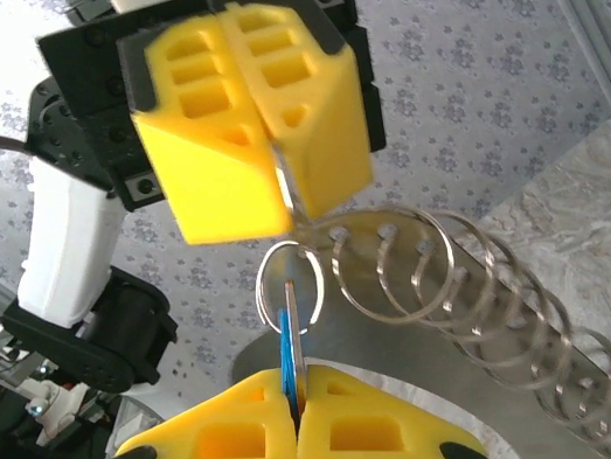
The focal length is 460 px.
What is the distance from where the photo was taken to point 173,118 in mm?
93

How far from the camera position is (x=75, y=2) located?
0.685 feet

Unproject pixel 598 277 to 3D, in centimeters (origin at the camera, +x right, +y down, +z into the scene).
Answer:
(35.8, 5.8, 56.6)

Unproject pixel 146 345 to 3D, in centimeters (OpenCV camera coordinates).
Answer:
(-15.0, 10.9, 42.7)

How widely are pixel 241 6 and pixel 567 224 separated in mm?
659

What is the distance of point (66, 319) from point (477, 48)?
0.69m

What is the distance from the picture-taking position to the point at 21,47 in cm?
62.2

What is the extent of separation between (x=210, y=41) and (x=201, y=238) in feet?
0.16

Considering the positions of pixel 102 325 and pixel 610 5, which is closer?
pixel 102 325

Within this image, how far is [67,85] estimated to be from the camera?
134 millimetres

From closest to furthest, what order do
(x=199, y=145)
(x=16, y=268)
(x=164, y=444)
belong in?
(x=164, y=444) < (x=199, y=145) < (x=16, y=268)

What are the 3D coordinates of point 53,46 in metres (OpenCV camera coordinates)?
(-0.073, -0.053, 0.127)

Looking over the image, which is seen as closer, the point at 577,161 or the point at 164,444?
the point at 164,444

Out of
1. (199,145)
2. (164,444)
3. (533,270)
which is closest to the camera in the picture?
(164,444)

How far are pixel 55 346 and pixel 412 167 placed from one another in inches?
23.94

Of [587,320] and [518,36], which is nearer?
[587,320]

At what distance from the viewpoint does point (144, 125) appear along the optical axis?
0.09 m

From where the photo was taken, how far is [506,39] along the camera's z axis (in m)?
0.72

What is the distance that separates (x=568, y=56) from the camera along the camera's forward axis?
751mm

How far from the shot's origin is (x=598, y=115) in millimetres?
804

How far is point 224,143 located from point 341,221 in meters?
0.03

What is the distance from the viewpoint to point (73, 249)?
0.34 meters

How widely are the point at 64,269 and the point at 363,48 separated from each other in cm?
30.0
